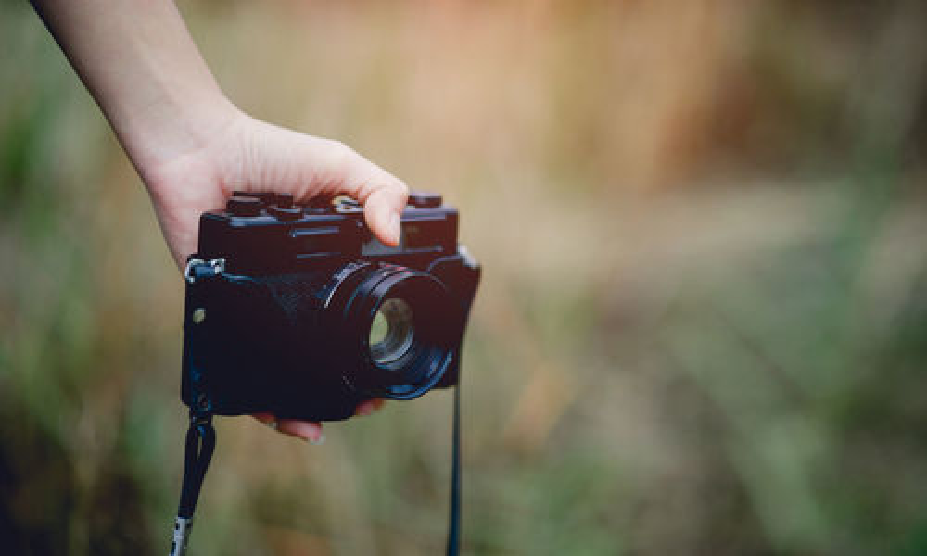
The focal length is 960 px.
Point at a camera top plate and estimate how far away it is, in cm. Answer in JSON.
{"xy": [319, 232], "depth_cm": 39.6}
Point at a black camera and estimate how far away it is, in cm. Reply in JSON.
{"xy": [323, 308], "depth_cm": 38.7}
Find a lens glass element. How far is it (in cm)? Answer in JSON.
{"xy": [392, 332], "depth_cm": 43.8}
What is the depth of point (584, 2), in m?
0.595
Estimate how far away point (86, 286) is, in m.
0.528
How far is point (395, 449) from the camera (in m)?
0.596
